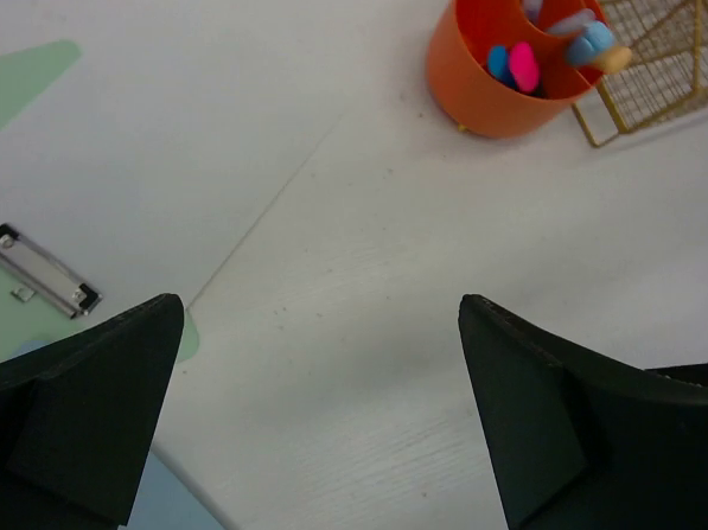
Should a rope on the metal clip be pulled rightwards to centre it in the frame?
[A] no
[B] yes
B
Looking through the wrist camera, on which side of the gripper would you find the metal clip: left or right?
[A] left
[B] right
A
